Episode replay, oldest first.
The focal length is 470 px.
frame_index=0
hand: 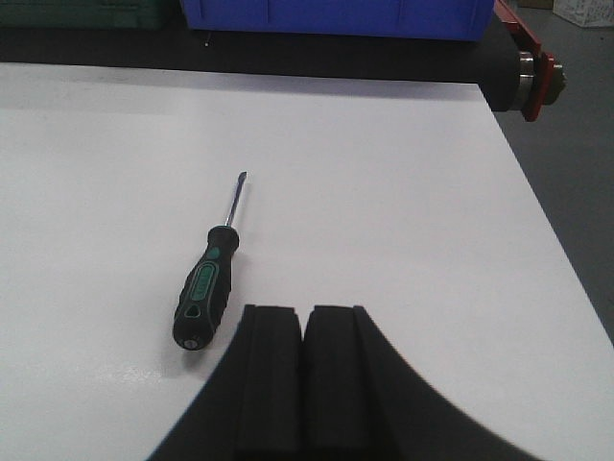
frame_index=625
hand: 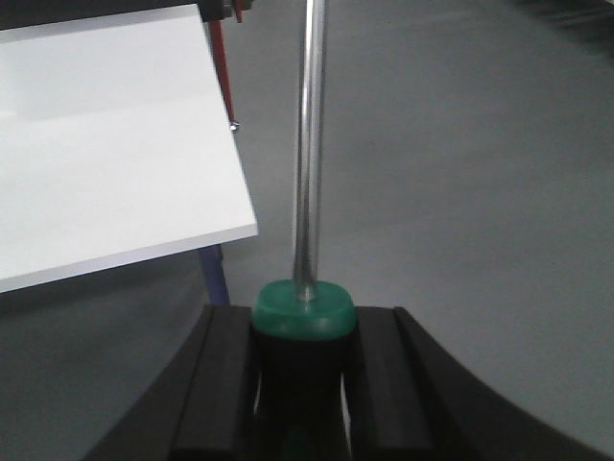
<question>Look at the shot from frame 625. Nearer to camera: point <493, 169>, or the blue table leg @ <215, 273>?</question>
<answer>Going with the blue table leg @ <215, 273>.</answer>
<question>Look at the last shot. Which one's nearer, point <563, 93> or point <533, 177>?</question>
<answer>Point <533, 177> is nearer the lens.</answer>
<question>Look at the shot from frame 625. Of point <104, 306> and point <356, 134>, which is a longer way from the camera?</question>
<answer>My answer is point <356, 134>.</answer>
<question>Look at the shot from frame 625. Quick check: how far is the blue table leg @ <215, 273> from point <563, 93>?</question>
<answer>Approximately 1.952 m.</answer>
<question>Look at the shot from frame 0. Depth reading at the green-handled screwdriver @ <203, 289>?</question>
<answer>I'd say 0.316 m.</answer>
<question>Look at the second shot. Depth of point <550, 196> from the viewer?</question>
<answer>1.664 m from the camera.</answer>
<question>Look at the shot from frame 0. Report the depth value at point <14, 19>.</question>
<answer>0.728 m, roughly.</answer>
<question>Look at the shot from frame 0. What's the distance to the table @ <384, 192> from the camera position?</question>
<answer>About 0.461 m from the camera.</answer>
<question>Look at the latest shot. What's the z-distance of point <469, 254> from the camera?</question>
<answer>It's about 1.483 m away.</answer>
